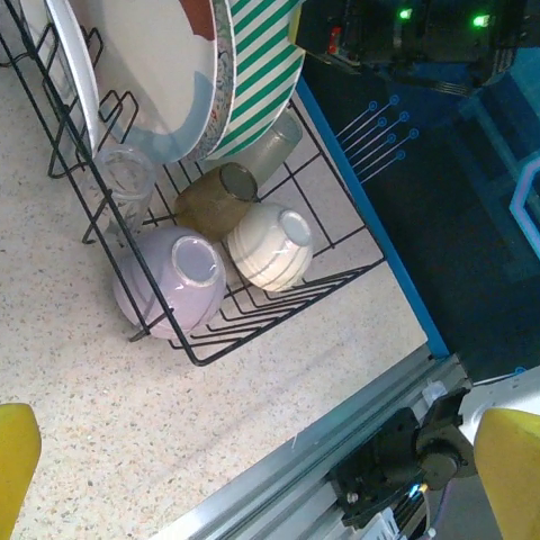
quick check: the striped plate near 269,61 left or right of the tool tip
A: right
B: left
A
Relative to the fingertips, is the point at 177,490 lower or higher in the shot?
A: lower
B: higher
A
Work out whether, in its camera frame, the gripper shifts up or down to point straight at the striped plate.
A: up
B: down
A
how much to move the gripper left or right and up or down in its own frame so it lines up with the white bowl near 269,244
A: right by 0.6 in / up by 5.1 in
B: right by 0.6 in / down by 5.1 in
B
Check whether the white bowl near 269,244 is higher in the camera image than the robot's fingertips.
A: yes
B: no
A
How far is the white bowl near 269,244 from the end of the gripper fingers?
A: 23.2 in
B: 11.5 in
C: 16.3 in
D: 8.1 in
C
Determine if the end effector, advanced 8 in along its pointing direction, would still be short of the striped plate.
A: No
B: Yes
B
